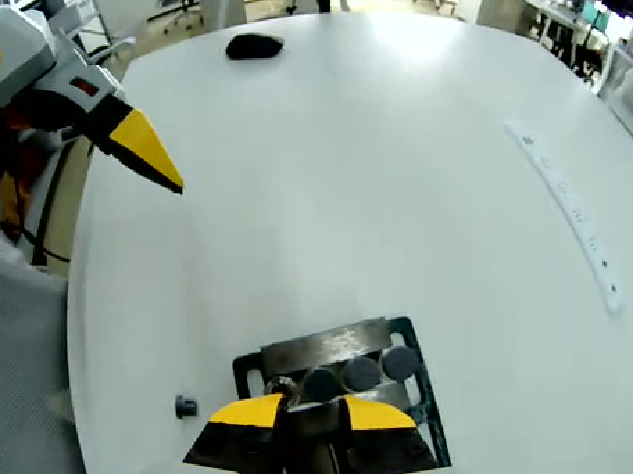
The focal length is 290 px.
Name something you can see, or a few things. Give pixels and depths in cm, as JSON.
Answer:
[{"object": "vise", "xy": [328, 345], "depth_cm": 16.5}]

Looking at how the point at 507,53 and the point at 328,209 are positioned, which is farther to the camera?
the point at 507,53

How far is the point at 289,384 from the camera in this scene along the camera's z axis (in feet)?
0.487

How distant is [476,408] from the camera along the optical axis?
0.178 meters

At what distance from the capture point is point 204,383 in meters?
0.190

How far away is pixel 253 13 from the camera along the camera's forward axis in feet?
8.141

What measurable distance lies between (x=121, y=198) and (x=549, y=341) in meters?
0.464

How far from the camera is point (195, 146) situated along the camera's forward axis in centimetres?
30.9

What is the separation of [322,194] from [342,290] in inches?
3.68

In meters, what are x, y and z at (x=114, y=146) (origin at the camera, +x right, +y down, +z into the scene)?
(-0.101, -0.048, 0.119)

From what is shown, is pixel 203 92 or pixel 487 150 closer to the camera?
pixel 487 150

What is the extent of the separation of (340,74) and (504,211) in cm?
28.6

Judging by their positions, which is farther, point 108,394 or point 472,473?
point 108,394

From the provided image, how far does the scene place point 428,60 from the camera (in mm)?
421

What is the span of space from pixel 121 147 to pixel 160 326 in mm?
154

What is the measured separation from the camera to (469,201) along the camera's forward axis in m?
0.271

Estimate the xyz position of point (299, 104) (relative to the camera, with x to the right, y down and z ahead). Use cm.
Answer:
(-2.0, -16.5, 34.1)

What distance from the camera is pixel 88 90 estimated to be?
10.8 cm
